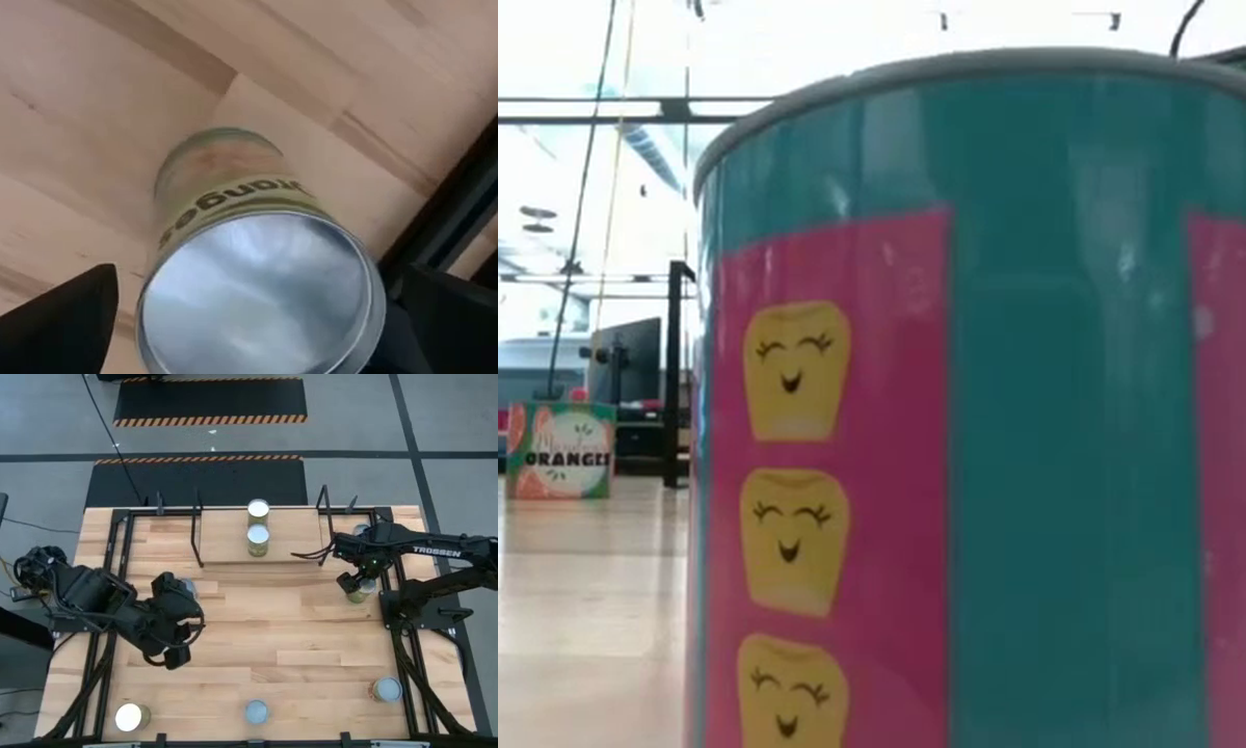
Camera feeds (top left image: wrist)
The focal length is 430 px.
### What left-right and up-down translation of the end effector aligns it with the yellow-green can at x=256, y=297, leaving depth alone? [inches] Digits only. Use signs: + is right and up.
[-0.1, -0.5]

